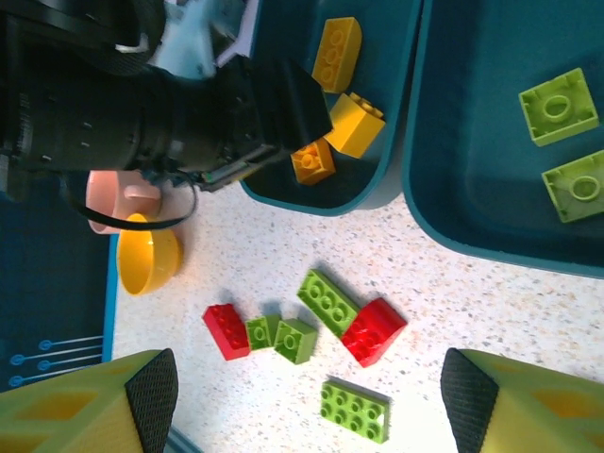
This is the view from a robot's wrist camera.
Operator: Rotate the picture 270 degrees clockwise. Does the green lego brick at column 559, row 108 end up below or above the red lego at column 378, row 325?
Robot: above
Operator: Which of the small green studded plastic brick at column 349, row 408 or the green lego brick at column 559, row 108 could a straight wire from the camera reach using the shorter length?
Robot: the green lego brick
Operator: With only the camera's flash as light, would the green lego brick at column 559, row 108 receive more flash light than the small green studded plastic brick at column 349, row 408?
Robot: yes
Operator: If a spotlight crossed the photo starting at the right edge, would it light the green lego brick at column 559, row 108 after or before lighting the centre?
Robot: before
